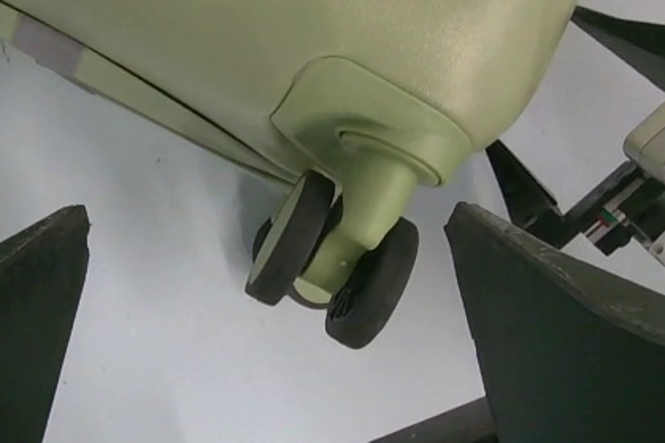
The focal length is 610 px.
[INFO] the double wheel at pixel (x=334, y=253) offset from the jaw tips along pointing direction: 33 mm
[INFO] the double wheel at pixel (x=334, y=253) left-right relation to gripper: Right
